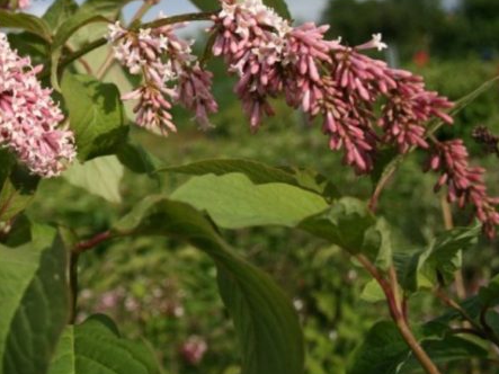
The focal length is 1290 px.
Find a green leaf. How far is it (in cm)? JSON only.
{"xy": [249, 201], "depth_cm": 56.3}
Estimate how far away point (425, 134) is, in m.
0.611
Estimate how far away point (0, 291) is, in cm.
54.7
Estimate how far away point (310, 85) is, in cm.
62.1
